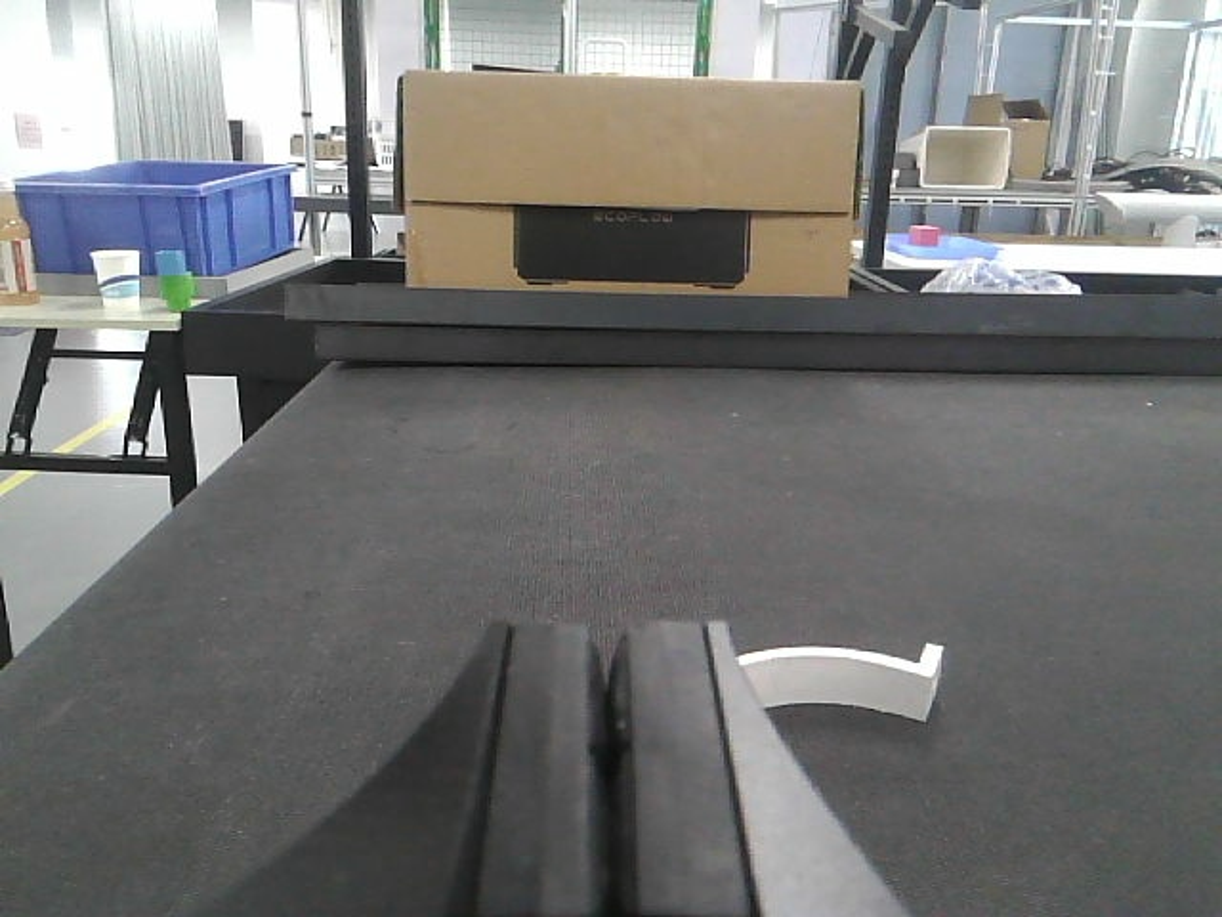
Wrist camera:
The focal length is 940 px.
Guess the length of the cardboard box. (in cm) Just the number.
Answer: 45.7
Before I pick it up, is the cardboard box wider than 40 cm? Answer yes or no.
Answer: No.
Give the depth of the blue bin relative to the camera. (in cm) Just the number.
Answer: 143.3
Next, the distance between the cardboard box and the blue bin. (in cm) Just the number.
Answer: 86.9
